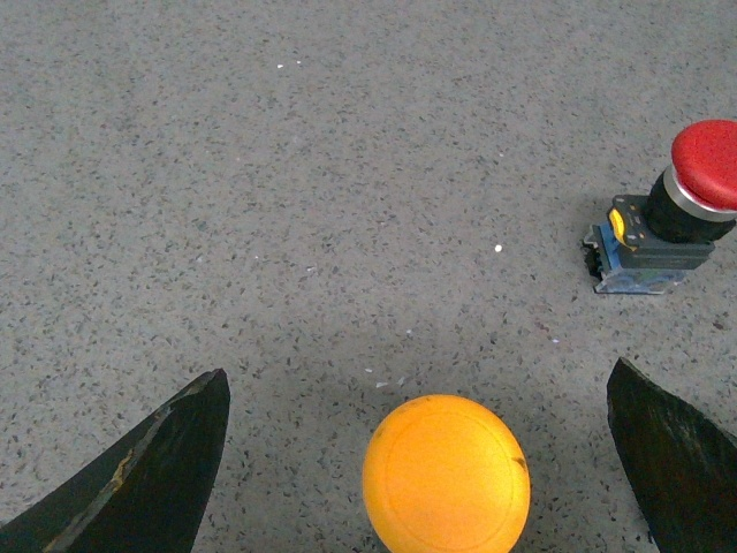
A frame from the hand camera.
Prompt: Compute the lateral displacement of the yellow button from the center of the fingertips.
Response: 0.8 centimeters right

